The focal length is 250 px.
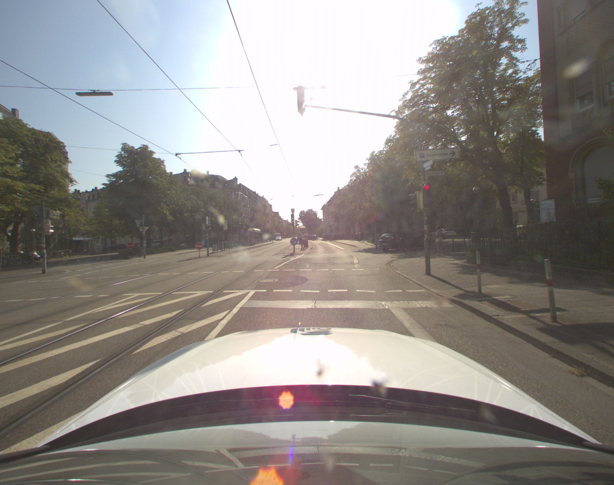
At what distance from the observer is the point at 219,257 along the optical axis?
20.7 meters

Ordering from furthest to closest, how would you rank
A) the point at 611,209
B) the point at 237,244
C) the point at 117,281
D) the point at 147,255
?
the point at 237,244, the point at 147,255, the point at 117,281, the point at 611,209

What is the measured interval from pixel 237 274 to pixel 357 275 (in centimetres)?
465

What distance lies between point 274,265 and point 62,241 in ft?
154

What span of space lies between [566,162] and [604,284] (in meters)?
9.39

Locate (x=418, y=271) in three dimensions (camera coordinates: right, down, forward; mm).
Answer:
(4105, 1047, 9331)

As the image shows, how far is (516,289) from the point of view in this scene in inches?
227

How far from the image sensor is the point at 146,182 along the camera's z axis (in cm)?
2967

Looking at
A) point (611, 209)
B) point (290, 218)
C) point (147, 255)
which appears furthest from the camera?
point (147, 255)

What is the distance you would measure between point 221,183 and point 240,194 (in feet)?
20.8

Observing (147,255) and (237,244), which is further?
(237,244)

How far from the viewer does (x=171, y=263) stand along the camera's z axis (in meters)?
17.2

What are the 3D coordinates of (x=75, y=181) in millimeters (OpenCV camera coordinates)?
(-28843, -7463, 31125)

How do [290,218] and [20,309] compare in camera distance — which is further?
[290,218]

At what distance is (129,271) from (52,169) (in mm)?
24148

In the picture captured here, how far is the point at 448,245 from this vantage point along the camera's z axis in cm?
2190

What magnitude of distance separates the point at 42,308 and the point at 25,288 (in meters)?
6.25

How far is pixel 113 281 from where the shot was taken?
32.7 ft

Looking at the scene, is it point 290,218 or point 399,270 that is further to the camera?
point 290,218

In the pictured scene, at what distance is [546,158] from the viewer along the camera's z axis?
12.4m

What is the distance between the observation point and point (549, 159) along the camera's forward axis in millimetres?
12241

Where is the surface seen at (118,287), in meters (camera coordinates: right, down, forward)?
(-6.22, 1.47, 8.40)

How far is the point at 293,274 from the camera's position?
9405 millimetres
